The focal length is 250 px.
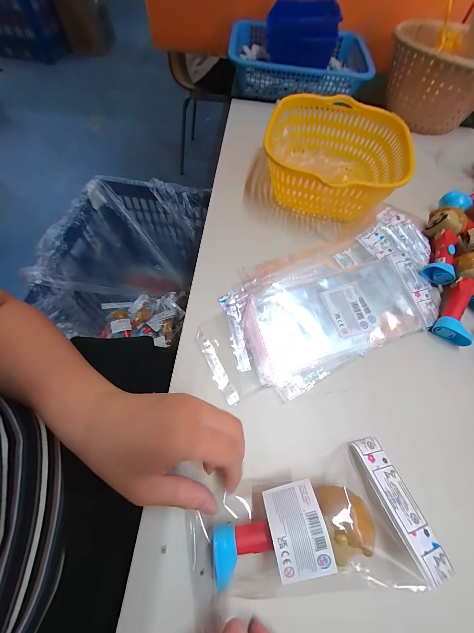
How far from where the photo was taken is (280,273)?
32.2 cm

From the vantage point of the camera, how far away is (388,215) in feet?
1.243

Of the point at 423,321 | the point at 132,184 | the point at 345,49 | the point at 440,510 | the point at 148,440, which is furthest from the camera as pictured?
the point at 132,184

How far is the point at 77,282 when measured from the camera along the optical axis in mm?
754

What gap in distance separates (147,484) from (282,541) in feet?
0.344

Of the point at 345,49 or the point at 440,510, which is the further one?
the point at 345,49

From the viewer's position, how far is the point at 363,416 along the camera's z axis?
0.258m

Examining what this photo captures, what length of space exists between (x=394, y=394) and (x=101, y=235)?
96.0 cm

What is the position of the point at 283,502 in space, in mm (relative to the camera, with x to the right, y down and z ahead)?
(37, 145, 193)

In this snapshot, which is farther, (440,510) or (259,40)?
(259,40)

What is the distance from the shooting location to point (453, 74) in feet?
1.392

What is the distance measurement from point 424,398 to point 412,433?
0.042 metres

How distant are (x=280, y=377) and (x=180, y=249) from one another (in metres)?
0.861

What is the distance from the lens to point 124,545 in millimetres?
286

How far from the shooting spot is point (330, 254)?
0.335 meters

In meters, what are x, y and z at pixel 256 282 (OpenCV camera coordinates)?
(0.025, -0.043, 0.314)

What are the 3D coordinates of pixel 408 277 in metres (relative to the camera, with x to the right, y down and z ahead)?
(0.222, -0.050, 0.320)

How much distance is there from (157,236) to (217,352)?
89.7 cm

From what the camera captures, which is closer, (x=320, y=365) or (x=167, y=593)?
(x=167, y=593)

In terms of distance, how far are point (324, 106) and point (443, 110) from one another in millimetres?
266

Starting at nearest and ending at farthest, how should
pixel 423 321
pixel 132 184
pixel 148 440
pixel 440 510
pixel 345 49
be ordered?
pixel 148 440
pixel 440 510
pixel 423 321
pixel 345 49
pixel 132 184

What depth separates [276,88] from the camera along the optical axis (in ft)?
1.712

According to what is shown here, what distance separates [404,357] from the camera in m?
0.286
